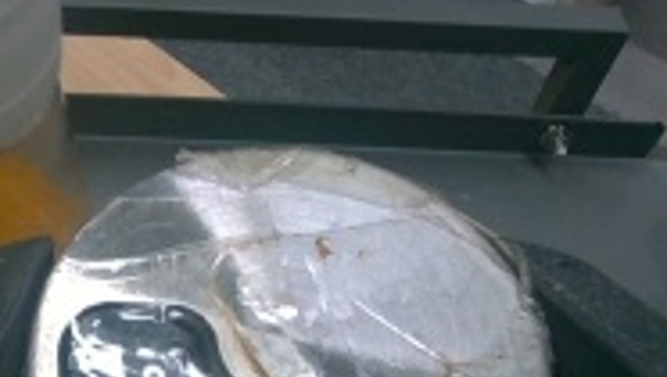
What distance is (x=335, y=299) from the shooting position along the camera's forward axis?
0.085 m

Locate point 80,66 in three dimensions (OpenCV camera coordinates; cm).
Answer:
(-16.4, -8.0, 49.4)

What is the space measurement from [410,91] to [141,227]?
1540 mm

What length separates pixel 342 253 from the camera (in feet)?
0.293

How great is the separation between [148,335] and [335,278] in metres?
0.021

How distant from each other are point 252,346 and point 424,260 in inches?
0.89

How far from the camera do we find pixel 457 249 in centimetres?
9.3

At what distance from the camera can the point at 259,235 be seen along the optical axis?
8.9 centimetres

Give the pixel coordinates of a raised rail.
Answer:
[338, 30]

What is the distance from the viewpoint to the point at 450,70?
1.666 metres

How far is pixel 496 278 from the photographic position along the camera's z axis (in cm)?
9.1

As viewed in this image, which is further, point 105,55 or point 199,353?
point 105,55

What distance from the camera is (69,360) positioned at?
0.251 feet

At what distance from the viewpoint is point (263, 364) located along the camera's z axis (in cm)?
7.9

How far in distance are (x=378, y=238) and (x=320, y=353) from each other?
0.65 inches

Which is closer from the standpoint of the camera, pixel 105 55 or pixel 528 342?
pixel 528 342

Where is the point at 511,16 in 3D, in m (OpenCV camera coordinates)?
(0.067, -0.067, 0.327)
